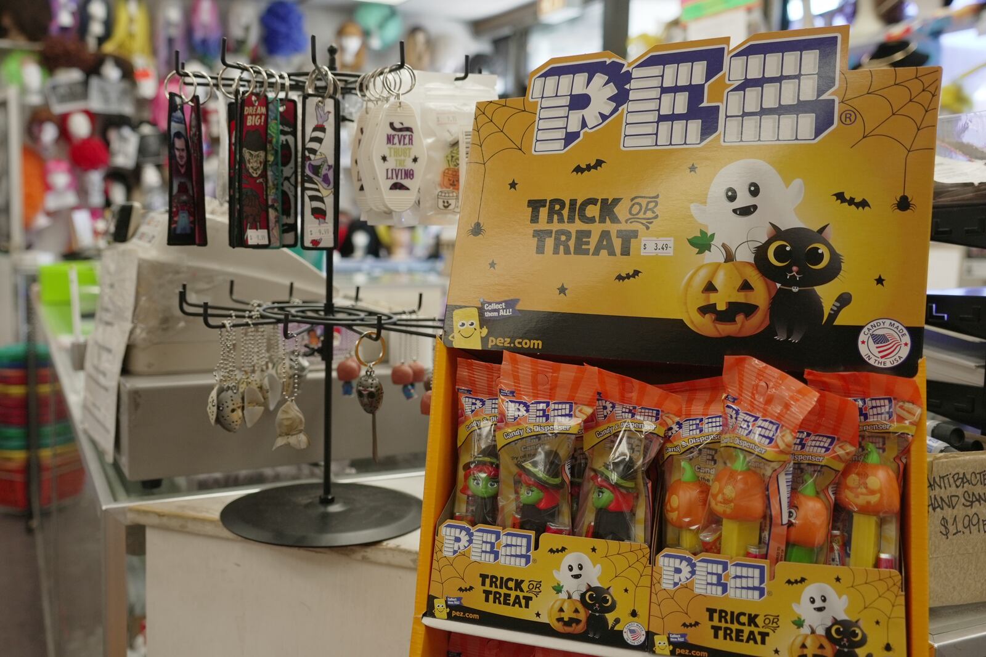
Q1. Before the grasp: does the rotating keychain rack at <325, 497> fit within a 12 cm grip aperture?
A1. no

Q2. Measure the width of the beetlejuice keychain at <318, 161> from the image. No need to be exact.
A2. ~3 cm

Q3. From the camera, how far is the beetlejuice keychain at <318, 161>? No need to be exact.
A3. ~110 cm

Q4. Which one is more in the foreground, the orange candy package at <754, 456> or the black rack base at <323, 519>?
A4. the orange candy package

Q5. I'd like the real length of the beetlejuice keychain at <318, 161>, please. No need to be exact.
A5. ~16 cm

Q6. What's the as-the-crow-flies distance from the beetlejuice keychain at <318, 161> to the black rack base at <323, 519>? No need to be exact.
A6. ~34 cm

